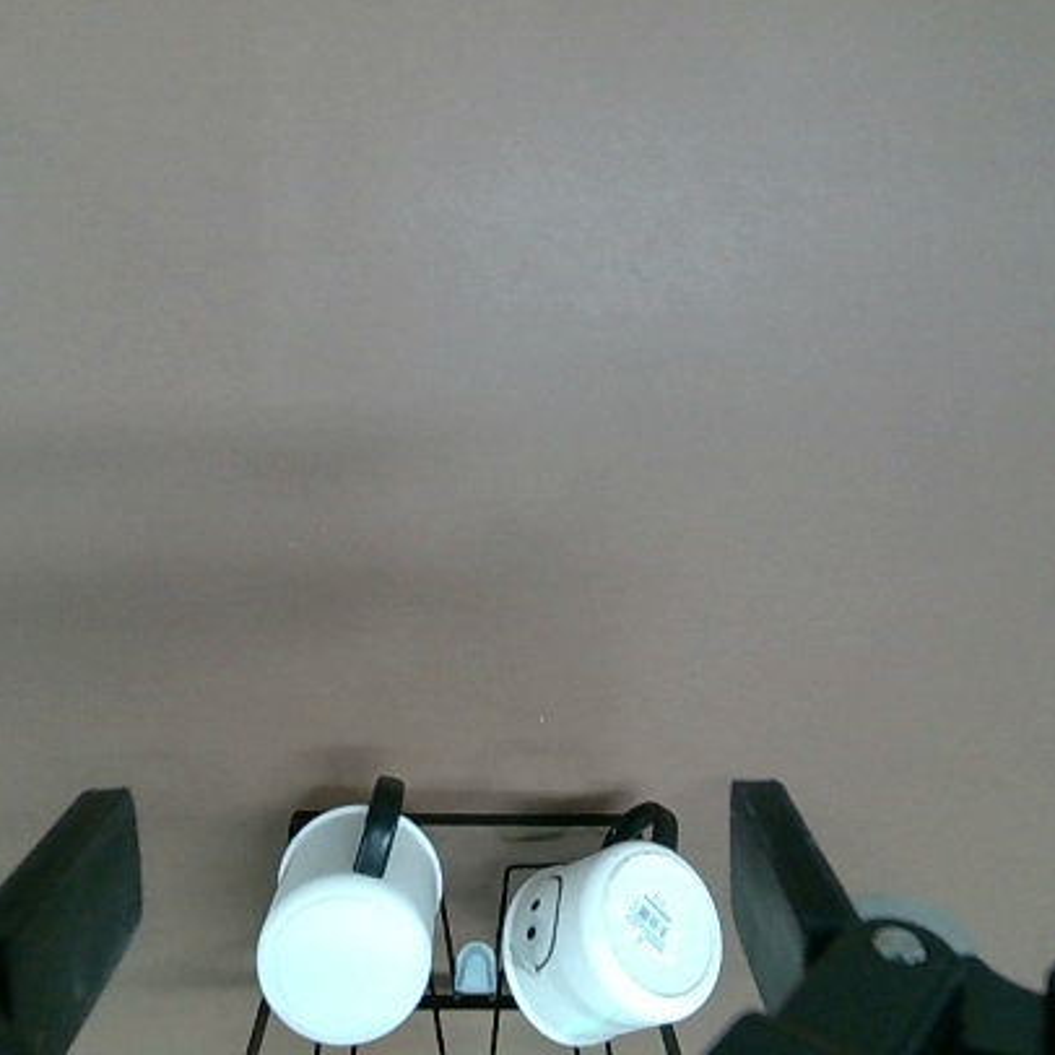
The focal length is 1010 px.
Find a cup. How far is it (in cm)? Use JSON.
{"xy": [344, 962], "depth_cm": 47.0}
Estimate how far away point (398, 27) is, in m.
0.58
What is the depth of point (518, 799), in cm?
65.1
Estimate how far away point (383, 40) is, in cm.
58.5
